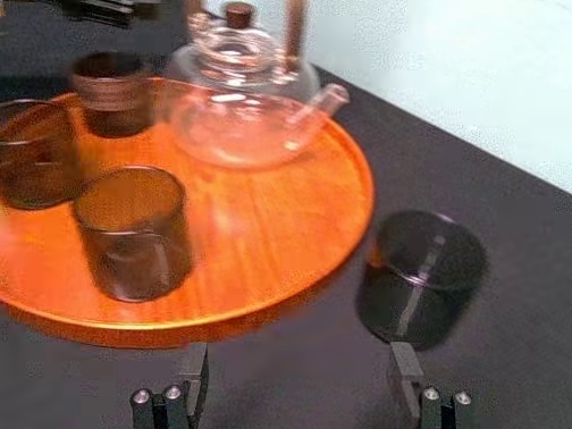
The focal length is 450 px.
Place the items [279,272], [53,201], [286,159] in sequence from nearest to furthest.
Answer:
1. [279,272]
2. [53,201]
3. [286,159]

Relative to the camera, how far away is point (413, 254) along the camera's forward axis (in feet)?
0.98

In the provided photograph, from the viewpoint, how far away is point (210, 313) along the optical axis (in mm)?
273

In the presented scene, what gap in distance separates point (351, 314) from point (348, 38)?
0.39 meters

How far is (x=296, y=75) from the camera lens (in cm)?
35.9

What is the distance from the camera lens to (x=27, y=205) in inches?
12.94

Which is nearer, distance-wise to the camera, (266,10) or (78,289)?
(78,289)

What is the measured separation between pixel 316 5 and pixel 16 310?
1.627 ft

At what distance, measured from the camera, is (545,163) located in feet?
1.42

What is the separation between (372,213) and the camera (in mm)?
364

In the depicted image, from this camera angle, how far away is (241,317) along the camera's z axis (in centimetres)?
25.6

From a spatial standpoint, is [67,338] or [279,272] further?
[279,272]

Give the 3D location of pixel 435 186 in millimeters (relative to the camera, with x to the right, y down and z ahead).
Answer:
(134, -25, 401)

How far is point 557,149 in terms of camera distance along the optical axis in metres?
0.42

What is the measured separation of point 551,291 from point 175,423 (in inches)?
11.00

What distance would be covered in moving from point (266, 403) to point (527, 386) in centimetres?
14.9

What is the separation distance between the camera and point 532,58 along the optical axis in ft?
1.33

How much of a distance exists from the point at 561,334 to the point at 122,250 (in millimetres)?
275

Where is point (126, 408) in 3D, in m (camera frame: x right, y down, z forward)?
(-0.082, 0.100, 0.226)

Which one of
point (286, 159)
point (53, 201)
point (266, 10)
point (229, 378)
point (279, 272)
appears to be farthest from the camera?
point (266, 10)

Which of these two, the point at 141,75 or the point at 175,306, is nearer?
the point at 175,306

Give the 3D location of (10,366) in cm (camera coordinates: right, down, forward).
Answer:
(-15.0, 8.3, 23.9)

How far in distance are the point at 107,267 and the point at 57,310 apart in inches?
1.77
